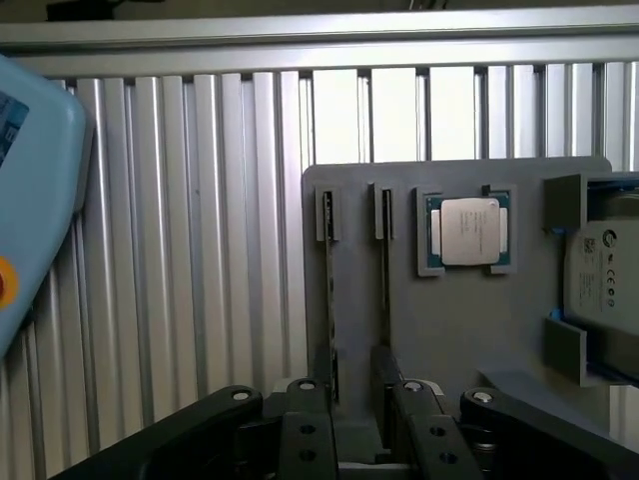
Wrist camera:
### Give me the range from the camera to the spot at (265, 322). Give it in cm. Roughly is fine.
Maybe 27 cm.

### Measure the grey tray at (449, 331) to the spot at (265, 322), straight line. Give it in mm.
Close to 126 mm.

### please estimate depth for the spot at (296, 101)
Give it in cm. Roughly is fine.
That's 27 cm.

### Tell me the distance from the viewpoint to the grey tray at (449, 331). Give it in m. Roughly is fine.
Close to 0.27 m.

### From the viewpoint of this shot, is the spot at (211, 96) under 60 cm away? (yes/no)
yes

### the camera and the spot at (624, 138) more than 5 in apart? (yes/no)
yes

